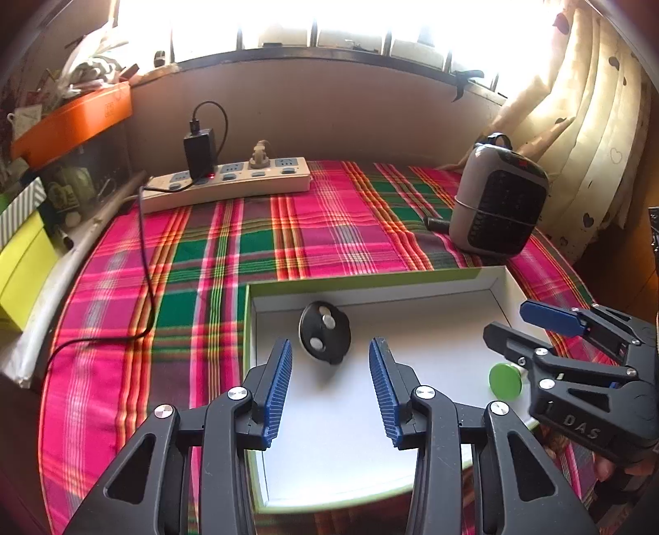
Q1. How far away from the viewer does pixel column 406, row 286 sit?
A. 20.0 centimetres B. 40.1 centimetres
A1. A.

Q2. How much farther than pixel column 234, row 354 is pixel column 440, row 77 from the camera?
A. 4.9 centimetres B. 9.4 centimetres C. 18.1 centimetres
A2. C.

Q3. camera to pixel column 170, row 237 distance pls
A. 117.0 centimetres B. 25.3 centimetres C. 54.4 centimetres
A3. B.

